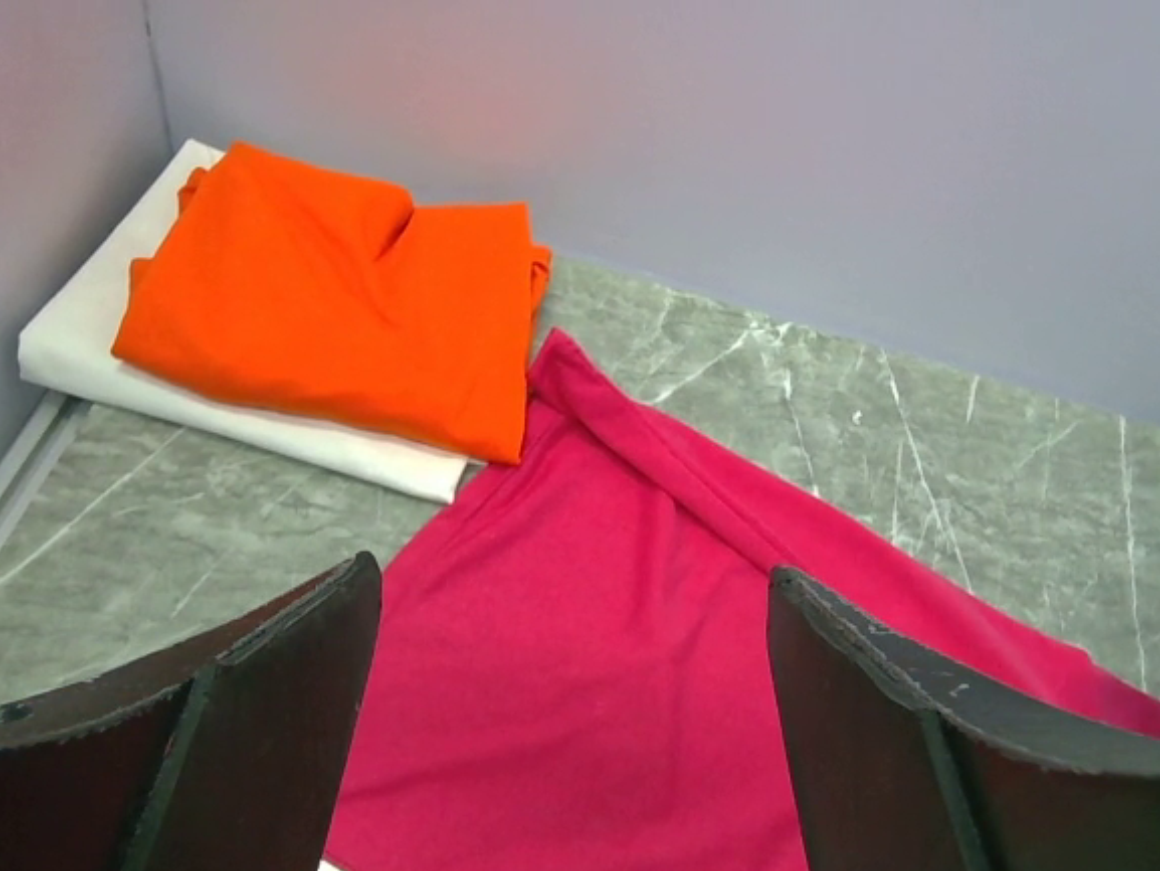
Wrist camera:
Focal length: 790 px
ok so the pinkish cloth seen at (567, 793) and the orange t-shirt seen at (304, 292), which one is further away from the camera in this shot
The orange t-shirt is further.
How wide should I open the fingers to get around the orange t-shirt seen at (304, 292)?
About 22.3cm, judging by the image.
